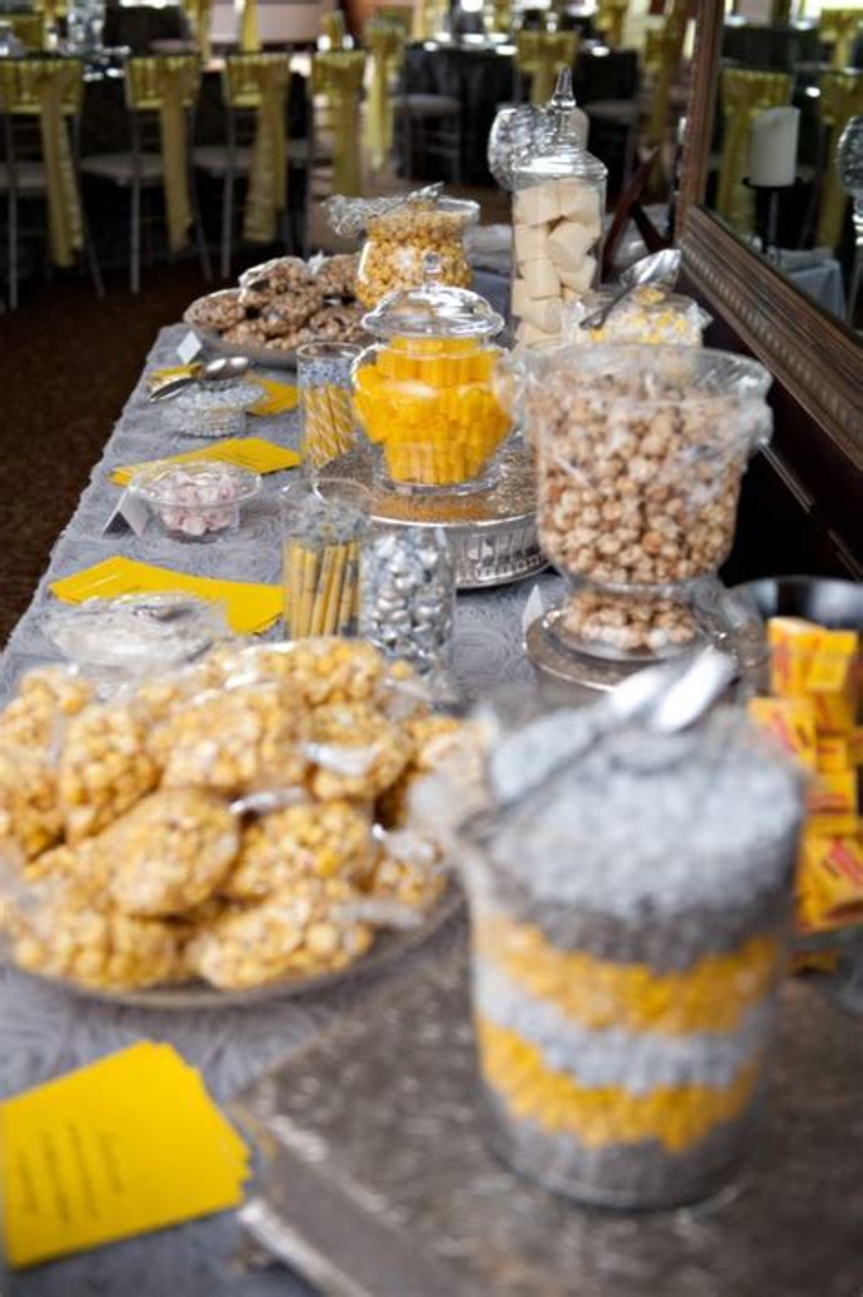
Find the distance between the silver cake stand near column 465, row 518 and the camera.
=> 193 centimeters from the camera.
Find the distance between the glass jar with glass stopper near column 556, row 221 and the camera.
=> 230 centimeters from the camera.
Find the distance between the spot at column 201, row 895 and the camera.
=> 140 centimeters from the camera.
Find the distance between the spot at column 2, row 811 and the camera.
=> 149 centimeters from the camera.
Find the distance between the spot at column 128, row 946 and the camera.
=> 140 centimeters from the camera.
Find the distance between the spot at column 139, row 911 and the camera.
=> 140 centimeters from the camera.
